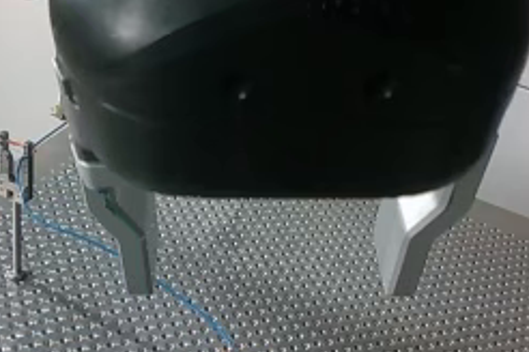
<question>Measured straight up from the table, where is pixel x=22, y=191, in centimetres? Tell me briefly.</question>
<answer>Measured up from the table, pixel x=22, y=191 is at 12.1 centimeters.</answer>
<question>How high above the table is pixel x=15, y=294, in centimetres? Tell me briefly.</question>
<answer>Relative to the table, the height of pixel x=15, y=294 is 0.0 centimeters.</answer>
